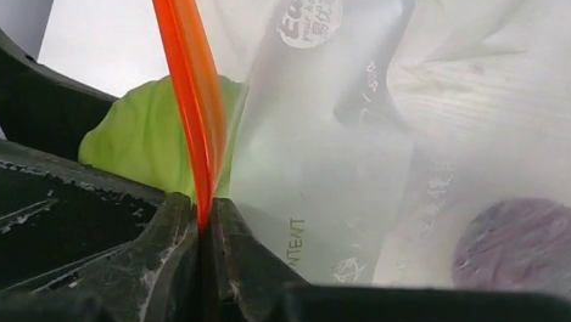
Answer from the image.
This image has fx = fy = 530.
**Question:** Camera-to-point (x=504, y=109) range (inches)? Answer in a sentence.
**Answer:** Its depth is about 13.2 inches.

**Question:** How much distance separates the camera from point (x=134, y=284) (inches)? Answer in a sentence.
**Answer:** It's roughly 3.2 inches from the lens.

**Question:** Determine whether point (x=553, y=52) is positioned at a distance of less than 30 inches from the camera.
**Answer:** yes

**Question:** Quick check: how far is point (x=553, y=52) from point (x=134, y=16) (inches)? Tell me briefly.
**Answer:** Approximately 14.9 inches.

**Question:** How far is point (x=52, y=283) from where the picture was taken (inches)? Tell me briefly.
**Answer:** Somewhere near 5.9 inches.

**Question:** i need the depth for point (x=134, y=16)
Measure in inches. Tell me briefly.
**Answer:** 20.7 inches.

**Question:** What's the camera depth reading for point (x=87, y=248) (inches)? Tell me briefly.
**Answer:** Somewhere near 5.9 inches.

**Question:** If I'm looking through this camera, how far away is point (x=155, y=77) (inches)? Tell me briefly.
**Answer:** Close to 19.8 inches.

